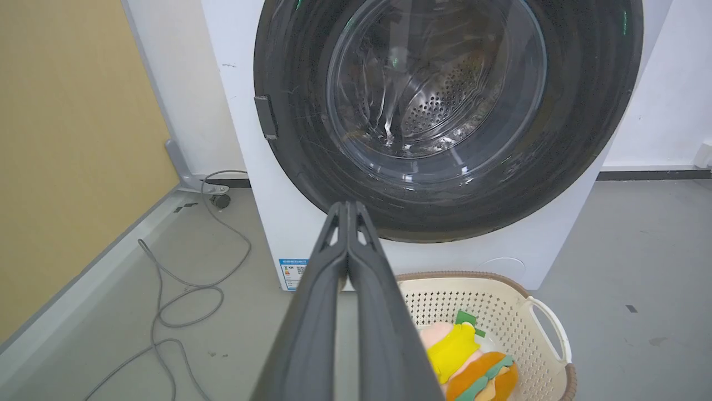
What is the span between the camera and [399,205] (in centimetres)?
47.0

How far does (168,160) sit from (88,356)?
0.69 metres

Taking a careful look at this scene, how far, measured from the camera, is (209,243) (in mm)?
899

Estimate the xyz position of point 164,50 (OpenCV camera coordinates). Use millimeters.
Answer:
(-644, -492, 911)

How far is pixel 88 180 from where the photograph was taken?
740 millimetres

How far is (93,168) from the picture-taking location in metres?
0.75

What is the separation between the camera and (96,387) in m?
0.54

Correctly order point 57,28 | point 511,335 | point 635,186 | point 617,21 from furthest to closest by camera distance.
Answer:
point 635,186 → point 57,28 → point 511,335 → point 617,21

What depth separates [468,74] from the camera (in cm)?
42.0

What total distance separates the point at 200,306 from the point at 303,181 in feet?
1.65

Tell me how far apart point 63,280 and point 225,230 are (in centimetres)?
42.8

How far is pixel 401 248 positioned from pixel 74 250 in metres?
0.86

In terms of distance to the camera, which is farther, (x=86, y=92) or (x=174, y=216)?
(x=174, y=216)

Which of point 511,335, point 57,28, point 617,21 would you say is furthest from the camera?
point 57,28

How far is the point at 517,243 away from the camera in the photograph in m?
0.55

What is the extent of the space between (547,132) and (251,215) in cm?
92.1

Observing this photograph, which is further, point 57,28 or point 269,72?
point 57,28

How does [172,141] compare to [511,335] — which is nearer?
[511,335]

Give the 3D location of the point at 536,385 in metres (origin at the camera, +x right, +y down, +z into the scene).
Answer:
(0.299, 0.310, 0.423)

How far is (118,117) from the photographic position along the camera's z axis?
0.83 metres

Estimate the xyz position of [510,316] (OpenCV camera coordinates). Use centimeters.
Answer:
(30.4, 23.4, 51.2)

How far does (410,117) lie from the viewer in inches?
18.44

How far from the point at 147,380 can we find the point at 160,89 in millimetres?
930
